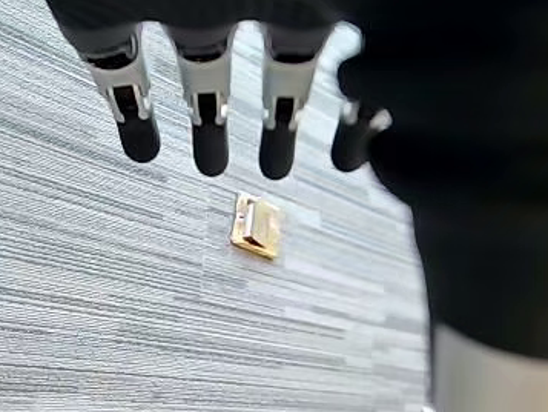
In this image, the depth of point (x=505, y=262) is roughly 4.7 cm.
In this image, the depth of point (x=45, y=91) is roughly 70.2 cm.
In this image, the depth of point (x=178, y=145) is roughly 81.3 cm.
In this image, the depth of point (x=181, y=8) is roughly 9.1 cm.
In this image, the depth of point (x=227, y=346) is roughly 78.2 cm.
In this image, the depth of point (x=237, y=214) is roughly 85.0 cm.
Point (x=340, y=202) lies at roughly 102.7 cm from the camera.
